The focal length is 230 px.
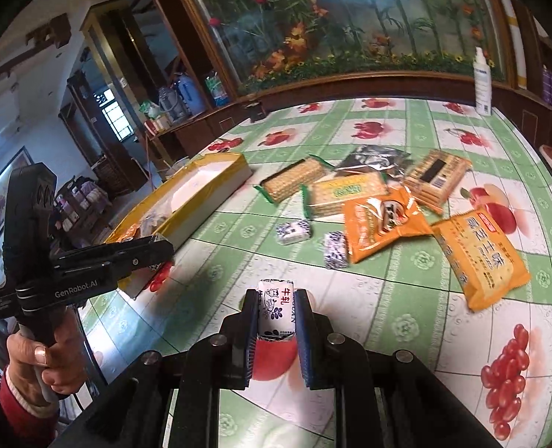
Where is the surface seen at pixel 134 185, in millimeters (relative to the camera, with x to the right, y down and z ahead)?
(-2389, -689, 3295)

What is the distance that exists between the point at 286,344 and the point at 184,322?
4.58 inches

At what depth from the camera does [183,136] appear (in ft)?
5.511

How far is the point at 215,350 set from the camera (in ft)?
0.226

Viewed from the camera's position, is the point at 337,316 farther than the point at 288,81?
No

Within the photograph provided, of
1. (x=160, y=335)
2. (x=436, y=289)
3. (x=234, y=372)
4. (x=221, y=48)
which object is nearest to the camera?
(x=234, y=372)

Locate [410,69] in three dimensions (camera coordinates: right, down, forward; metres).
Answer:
(0.708, -0.833, 0.839)

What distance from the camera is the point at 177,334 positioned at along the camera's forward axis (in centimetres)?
20.3

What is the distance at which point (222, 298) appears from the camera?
0.221 metres

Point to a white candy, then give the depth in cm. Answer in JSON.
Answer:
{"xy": [276, 310], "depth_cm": 11.1}

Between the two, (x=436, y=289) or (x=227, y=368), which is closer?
(x=227, y=368)

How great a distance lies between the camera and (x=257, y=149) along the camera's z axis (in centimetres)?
48.6

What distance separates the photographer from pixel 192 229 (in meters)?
0.324

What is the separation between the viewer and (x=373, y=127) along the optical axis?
0.397 metres

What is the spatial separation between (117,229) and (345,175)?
0.431 meters

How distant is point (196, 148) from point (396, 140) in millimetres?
1697

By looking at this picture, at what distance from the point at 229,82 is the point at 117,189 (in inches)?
134.11

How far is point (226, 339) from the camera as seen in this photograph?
0.250ft
